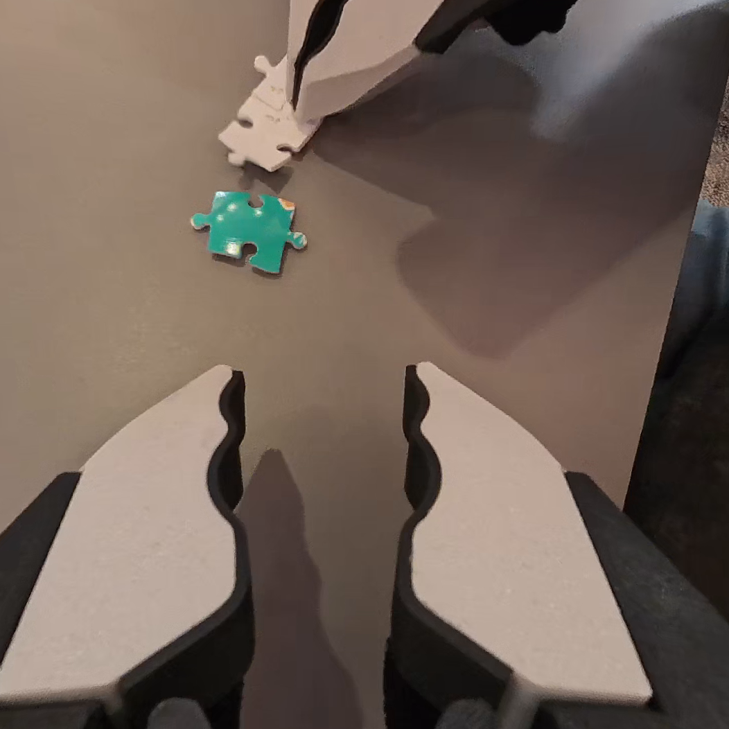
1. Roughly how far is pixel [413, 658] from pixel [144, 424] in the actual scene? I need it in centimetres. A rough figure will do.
Around 6 centimetres.
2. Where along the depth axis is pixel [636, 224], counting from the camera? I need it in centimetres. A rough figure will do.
Around 22 centimetres.
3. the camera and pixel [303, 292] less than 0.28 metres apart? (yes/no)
Yes.
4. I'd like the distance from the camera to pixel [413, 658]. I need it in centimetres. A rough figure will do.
Around 7 centimetres.
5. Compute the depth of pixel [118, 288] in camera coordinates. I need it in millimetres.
Around 183 millimetres.
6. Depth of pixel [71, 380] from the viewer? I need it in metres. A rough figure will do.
Around 0.17 metres.
